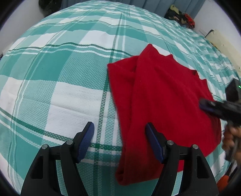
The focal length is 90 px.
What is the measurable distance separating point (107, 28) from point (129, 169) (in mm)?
320

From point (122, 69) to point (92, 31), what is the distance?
0.513 ft

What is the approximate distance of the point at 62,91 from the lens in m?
0.113

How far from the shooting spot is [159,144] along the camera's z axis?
0.241 ft

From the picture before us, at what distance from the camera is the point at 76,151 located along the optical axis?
0.064 meters

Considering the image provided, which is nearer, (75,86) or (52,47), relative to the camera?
(75,86)

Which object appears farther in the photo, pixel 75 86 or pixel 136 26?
pixel 136 26

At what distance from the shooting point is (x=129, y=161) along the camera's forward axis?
90 millimetres

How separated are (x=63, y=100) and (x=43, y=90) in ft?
0.143

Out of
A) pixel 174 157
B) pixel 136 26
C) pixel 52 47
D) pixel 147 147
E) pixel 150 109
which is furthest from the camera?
pixel 136 26

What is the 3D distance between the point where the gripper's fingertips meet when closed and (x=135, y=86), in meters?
0.060

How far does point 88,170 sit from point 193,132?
17.6 centimetres

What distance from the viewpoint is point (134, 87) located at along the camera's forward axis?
13.1 centimetres

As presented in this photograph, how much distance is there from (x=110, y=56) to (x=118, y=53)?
20 millimetres

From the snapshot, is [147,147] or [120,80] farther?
[120,80]

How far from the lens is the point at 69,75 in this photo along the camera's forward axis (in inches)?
4.92

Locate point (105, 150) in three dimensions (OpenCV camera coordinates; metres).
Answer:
(-0.016, 0.060, 0.097)

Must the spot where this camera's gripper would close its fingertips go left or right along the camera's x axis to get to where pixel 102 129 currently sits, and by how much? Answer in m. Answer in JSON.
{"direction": "left", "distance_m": 0.020}

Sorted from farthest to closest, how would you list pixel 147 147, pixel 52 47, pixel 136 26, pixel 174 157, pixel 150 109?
pixel 136 26, pixel 52 47, pixel 150 109, pixel 147 147, pixel 174 157

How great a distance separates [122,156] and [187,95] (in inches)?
6.18

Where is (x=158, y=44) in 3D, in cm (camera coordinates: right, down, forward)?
(11.8, -16.8, 23.1)

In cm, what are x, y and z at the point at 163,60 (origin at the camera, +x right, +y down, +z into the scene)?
(9.7, -8.7, 17.6)

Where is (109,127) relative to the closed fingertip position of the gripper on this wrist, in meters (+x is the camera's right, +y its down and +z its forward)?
(-0.011, -0.001, -0.020)

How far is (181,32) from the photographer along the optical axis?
2.062 ft

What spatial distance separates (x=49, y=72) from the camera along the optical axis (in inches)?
4.68

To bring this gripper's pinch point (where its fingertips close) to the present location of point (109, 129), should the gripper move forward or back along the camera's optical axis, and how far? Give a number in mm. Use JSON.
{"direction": "back", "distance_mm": 22}

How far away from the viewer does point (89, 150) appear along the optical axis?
0.093 meters
